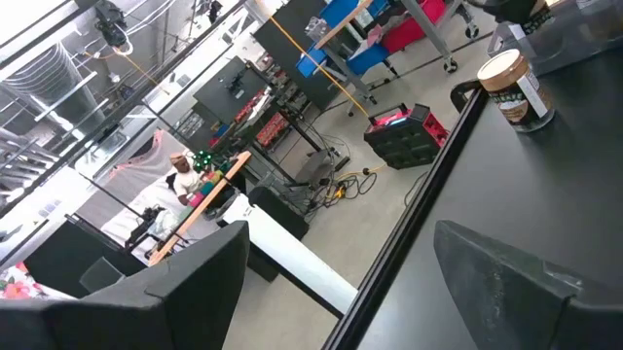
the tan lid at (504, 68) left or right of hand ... right
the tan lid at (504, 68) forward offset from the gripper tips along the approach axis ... 35 cm
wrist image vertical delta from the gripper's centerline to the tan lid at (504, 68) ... up: 5 cm
